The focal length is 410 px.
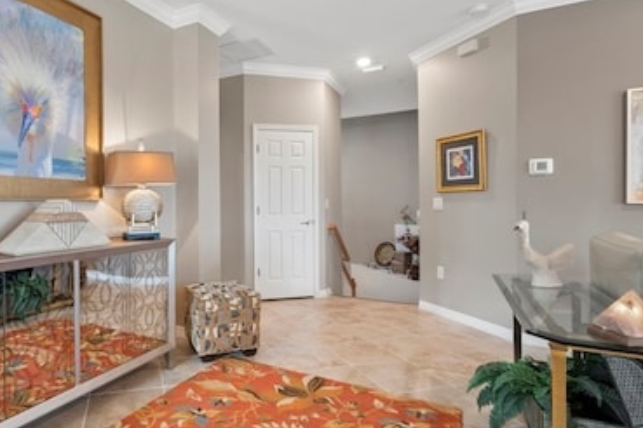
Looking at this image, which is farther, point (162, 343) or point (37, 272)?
point (162, 343)

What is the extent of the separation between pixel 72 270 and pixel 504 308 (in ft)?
10.7

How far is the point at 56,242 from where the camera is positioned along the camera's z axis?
1.75m

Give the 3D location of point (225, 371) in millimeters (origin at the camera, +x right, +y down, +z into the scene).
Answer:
(-643, 999, 2570)

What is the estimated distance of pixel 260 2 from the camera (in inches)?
119

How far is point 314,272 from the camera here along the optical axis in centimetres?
491

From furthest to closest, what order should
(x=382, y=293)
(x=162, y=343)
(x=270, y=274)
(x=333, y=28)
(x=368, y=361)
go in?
(x=382, y=293), (x=270, y=274), (x=333, y=28), (x=368, y=361), (x=162, y=343)

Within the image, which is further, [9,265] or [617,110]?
[617,110]

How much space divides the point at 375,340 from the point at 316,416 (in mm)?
1395

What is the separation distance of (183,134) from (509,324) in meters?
3.00

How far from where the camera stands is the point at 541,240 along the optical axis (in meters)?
3.57

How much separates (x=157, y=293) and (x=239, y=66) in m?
2.93

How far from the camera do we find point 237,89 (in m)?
4.48

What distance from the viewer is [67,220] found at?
183 centimetres

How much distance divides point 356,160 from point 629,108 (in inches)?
209

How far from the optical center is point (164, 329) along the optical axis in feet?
8.24

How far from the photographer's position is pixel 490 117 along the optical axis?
12.4ft

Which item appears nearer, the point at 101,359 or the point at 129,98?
the point at 101,359

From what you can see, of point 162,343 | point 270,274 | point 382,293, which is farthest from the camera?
point 382,293

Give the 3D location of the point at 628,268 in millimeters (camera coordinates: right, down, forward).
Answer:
(1228, 220, 2102)

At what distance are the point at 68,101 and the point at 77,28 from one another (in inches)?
18.5

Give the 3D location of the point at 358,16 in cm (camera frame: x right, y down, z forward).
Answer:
(25, -165, 348)

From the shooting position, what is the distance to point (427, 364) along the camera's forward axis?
3.03 m
